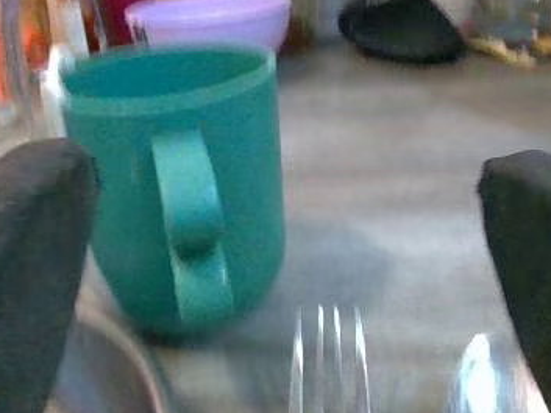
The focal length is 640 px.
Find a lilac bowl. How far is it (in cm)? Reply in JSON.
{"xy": [253, 28], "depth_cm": 48.2}
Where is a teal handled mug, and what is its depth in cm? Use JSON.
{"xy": [178, 127], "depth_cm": 17.9}
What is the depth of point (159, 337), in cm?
22.0
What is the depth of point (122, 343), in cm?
17.5
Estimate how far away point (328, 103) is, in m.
0.454
